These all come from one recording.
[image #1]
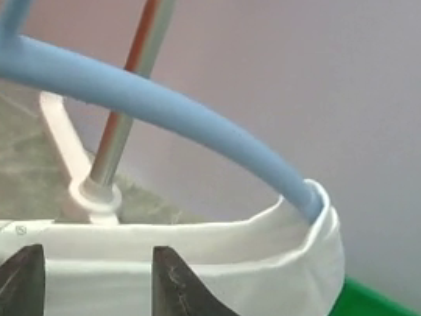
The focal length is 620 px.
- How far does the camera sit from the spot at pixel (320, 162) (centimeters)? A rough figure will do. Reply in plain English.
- The depth is 63 cm.
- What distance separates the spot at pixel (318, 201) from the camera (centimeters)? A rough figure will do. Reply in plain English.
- I'd estimate 20 cm.
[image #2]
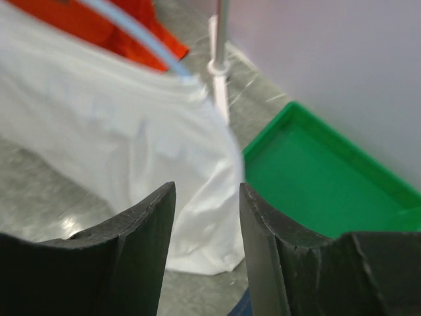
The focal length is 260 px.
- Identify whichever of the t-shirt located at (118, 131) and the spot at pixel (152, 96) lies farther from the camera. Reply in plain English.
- The t-shirt located at (118, 131) is the more distant one.
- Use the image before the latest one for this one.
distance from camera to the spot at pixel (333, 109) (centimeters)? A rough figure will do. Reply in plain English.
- Roughly 61 cm from the viewpoint.
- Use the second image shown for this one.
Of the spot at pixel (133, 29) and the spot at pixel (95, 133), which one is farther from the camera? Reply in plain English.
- The spot at pixel (95, 133) is deeper.
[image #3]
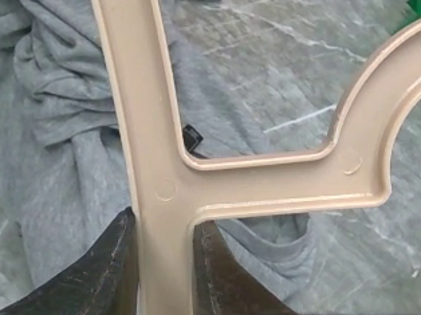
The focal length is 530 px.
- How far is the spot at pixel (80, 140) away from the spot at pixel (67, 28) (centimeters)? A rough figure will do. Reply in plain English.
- approx 7 cm
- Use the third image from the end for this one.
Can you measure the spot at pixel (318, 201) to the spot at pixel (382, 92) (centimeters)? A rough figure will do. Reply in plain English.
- Approximately 41 cm.
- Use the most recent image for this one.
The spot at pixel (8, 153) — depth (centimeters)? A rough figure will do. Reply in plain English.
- Approximately 34 cm.
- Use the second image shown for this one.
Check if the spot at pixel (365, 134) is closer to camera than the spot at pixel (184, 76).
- No
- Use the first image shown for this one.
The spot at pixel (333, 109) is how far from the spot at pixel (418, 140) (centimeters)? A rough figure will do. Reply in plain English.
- I get 8 cm.
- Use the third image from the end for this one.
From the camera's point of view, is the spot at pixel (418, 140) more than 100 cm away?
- No
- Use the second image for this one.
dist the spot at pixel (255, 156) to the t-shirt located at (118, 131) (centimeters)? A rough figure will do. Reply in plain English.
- It's about 39 cm.
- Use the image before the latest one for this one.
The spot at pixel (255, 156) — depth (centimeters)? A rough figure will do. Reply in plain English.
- Around 61 cm.
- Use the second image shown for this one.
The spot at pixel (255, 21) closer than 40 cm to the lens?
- No
